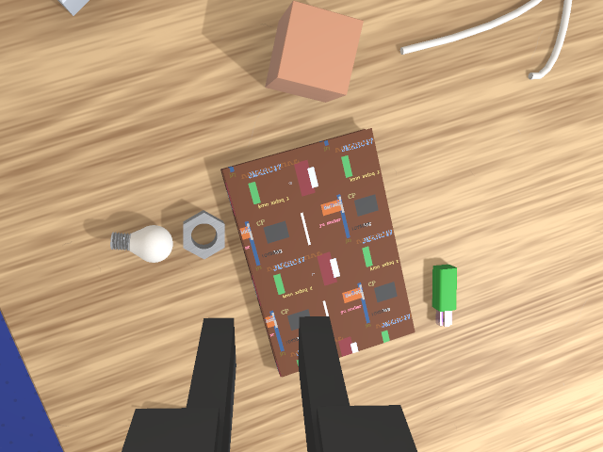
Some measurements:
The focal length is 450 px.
**Question:** Judging from the image, how far is the book at pixel (320, 244) from the nut at pixel (207, 248)?
**Answer:** I'd say 0.092 metres.

**Question:** what is distance of the plug at pixel (444, 293) to the camera
**Answer:** Maybe 0.410 metres.

**Question:** Judging from the image, how far is the block at pixel (314, 53) from the spot at pixel (342, 41)?
**Answer:** Around 0.021 metres, point to point.

**Question:** depth from camera for the book at pixel (320, 244)
**Answer:** The camera is 0.374 metres from the book at pixel (320, 244).

**Question:** how far apart the plug at pixel (444, 293) and the spot at pixel (557, 116)
**Answer:** 0.187 metres

